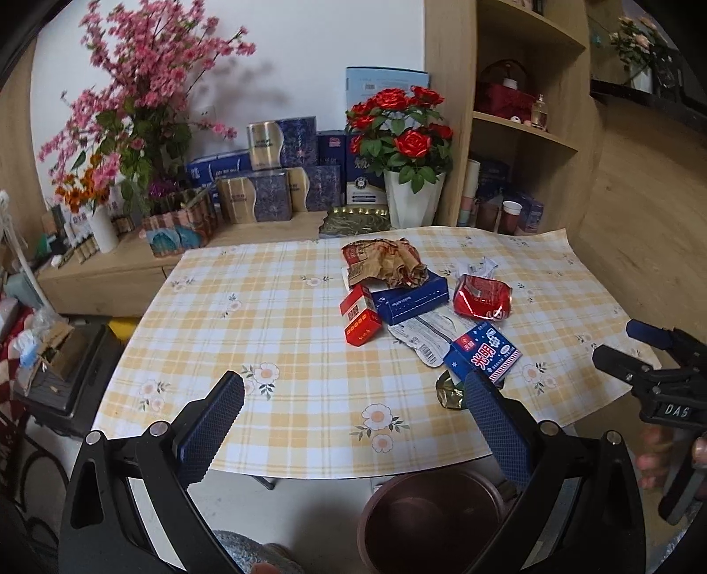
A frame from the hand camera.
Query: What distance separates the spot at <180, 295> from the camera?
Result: 514 mm
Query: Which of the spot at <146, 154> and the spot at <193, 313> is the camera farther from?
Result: the spot at <146, 154>
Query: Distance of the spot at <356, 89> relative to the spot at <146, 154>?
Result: 757 mm
